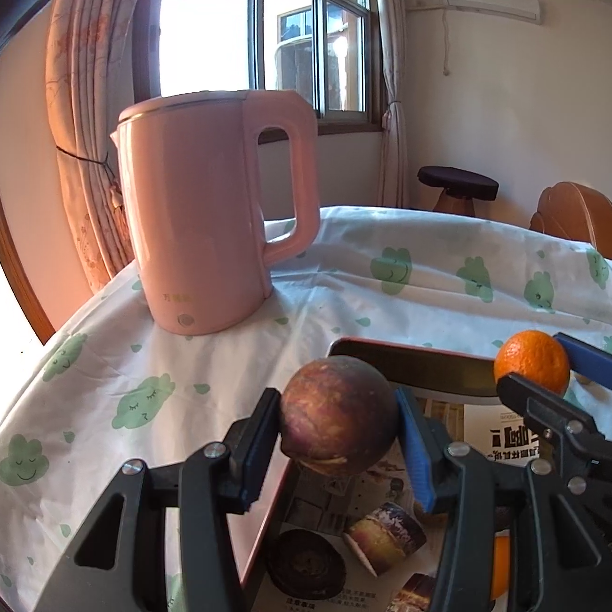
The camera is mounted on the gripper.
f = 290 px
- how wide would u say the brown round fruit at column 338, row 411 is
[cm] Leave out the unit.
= 4.3
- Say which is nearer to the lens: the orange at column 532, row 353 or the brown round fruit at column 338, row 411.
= brown round fruit
